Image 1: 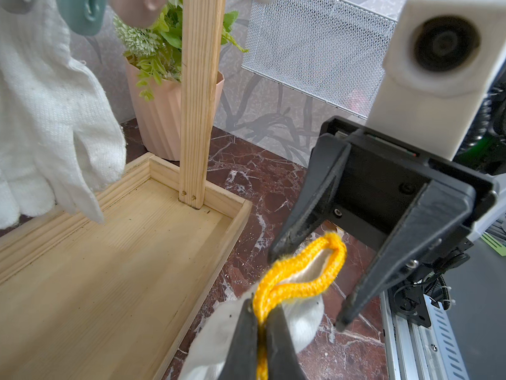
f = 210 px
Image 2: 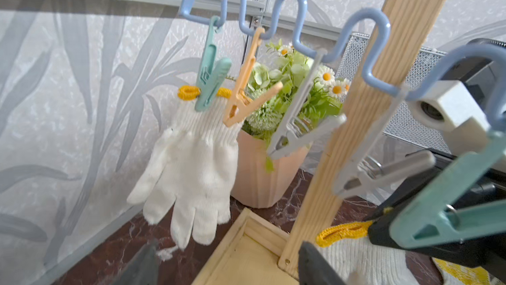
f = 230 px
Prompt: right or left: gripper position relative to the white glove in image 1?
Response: right

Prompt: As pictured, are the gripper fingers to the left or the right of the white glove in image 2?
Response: right

